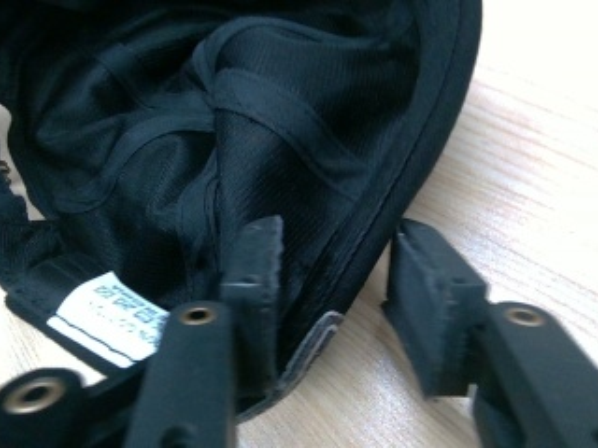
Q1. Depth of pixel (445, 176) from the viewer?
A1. 13.9 cm.

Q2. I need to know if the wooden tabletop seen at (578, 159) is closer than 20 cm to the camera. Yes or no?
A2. Yes.

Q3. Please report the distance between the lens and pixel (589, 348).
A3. 10.3 cm.

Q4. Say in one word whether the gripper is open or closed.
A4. Open

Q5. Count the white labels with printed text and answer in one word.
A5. One

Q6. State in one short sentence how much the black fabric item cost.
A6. The photo can't show how much the black fabric item cost.

